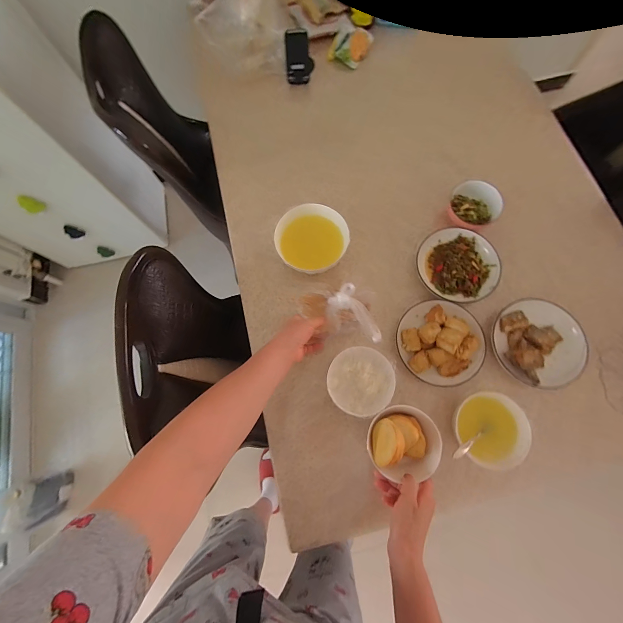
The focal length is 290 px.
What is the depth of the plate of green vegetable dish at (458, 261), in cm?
64.8
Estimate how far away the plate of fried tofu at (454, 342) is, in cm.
59.1
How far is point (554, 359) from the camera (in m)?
0.57
